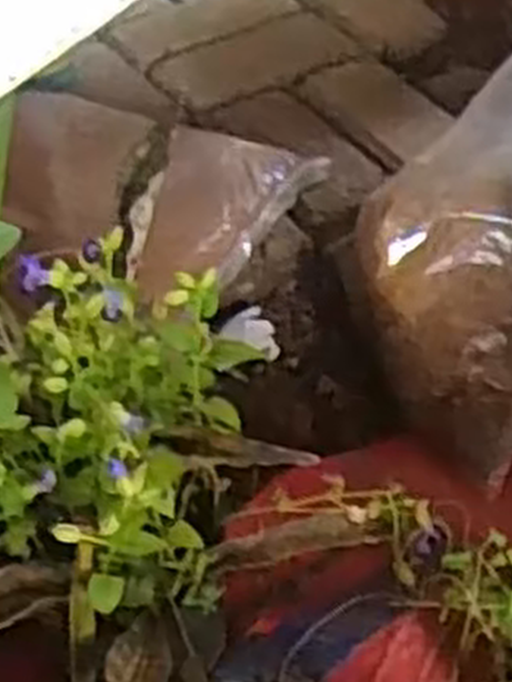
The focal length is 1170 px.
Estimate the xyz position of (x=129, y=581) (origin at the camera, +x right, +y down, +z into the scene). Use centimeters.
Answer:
(-7.0, 13.3, 63.4)

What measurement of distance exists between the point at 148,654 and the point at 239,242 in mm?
441

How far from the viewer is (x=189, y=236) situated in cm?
95.1

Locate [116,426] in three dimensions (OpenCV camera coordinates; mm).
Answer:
(-74, 45, 616)

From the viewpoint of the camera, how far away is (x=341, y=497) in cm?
71.7

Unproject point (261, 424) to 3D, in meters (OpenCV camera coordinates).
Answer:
(0.005, 0.070, 0.966)

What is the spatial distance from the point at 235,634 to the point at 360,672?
0.288 feet

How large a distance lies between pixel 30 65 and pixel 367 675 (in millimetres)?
434

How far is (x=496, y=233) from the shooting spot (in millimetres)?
898

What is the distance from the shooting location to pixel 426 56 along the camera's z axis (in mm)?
1262

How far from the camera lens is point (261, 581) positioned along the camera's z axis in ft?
2.638

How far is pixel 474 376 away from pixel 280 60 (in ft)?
1.679

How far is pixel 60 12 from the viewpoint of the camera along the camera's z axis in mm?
611

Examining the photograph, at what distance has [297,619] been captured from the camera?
31.08 inches

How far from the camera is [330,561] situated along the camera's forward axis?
0.809 metres

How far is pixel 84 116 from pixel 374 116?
0.293 m

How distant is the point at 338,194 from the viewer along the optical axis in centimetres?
109.0
